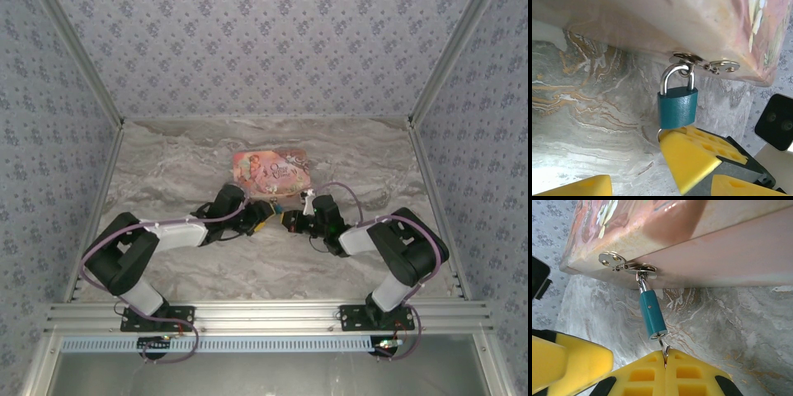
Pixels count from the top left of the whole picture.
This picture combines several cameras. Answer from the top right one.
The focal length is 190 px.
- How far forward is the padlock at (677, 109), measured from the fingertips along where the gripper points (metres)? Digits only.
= 0.037
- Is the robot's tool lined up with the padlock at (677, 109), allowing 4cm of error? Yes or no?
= Yes
